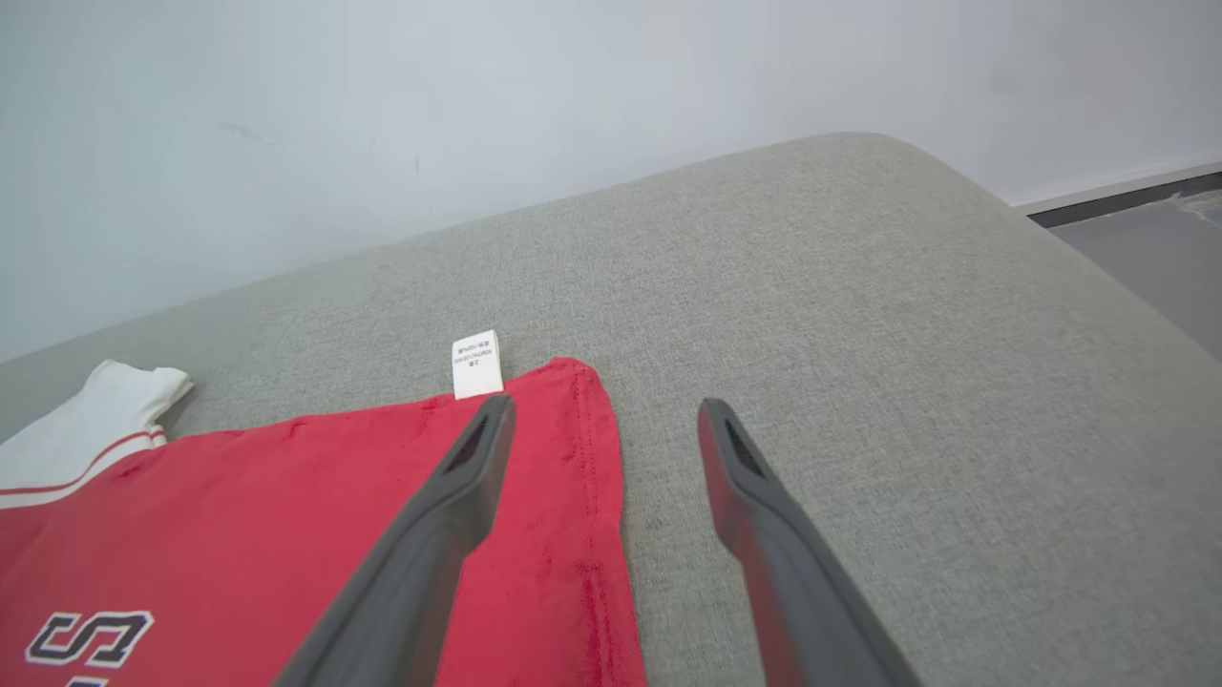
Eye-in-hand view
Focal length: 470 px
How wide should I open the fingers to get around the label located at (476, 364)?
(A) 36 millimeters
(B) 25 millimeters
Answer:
B
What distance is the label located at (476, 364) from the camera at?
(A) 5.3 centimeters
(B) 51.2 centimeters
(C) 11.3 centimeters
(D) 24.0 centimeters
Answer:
D
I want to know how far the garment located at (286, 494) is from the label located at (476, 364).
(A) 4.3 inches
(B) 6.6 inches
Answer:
A
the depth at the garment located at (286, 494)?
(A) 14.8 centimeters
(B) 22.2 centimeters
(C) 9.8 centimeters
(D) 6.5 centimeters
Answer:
B
